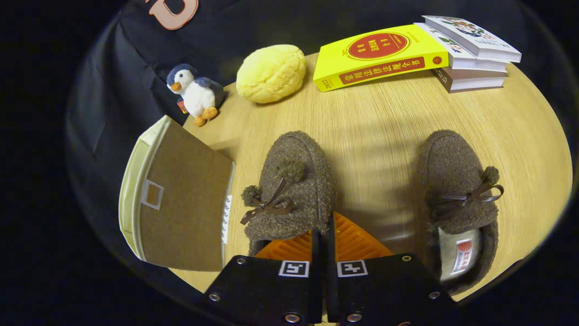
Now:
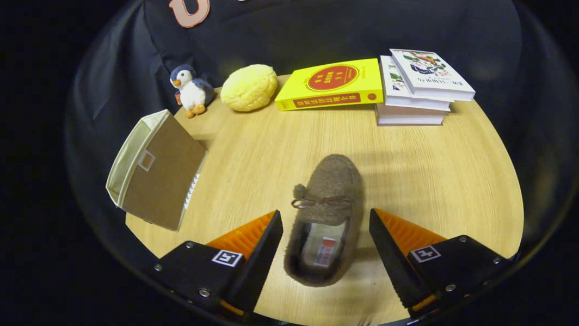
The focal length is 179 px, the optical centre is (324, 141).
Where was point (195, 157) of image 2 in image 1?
[219, 173]
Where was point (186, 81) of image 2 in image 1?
[188, 82]
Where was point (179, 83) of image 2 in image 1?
[179, 87]
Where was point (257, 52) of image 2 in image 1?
[264, 39]
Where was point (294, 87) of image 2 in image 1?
[333, 61]
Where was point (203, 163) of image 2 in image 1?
[233, 179]
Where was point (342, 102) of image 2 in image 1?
[403, 70]
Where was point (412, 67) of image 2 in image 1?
[459, 30]
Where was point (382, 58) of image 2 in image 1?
[418, 25]
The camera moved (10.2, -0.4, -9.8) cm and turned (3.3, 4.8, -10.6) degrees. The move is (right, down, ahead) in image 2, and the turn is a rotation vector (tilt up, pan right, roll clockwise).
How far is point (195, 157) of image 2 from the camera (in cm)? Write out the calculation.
Same point in image 1: (219, 173)
Lens distortion: too large to triangulate
Depth by eye ≈ 36.6 cm
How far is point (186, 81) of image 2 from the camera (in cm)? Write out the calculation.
Same point in image 1: (188, 82)
Lens distortion: too large to triangulate
Depth by eye ≈ 46.3 cm
